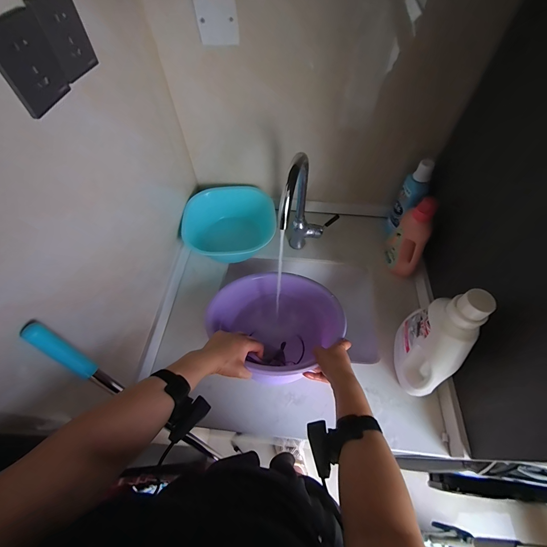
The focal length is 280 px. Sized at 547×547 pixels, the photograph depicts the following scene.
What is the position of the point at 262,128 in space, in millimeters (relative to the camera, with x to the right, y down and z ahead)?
(-30, -396, 771)

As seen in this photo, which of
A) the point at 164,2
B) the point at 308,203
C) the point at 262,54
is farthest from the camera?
the point at 308,203

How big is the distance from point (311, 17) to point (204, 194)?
505mm

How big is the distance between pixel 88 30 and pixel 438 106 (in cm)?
75.5

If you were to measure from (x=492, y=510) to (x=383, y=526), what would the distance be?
1551 mm

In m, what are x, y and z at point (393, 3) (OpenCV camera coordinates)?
(0.248, -0.558, 0.587)

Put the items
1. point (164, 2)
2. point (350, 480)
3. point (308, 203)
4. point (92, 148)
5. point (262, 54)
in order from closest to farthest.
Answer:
point (350, 480) → point (92, 148) → point (164, 2) → point (262, 54) → point (308, 203)

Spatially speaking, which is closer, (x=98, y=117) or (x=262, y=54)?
(x=98, y=117)

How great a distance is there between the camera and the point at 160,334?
719 millimetres

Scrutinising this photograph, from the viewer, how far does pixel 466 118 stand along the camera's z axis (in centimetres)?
65.0

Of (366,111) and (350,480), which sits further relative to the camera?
(366,111)

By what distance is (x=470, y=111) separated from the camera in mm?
639

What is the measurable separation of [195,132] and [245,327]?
55.1 centimetres

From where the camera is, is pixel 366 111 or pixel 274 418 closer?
pixel 274 418

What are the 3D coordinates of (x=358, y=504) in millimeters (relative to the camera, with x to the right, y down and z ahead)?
(102, 276, 327)

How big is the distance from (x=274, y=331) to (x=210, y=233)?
0.378m

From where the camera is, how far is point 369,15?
607 millimetres

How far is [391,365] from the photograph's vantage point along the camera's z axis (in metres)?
0.681

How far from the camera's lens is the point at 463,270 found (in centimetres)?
61.0

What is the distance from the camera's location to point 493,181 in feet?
1.819

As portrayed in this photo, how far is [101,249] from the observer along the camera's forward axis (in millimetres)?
495

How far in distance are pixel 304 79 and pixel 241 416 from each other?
0.822 m

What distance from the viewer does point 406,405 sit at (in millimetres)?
627
